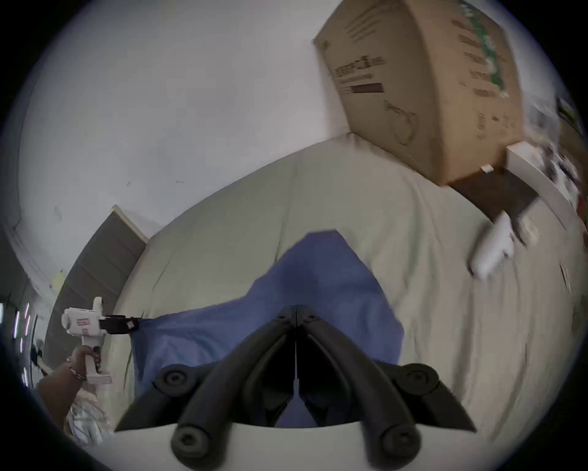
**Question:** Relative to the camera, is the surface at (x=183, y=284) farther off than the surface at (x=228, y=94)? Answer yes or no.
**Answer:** No.

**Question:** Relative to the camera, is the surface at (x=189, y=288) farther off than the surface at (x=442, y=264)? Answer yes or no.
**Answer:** Yes.

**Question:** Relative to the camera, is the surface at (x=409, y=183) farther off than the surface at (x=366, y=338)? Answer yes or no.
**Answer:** Yes.

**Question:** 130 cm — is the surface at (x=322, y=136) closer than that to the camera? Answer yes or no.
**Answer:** Yes.

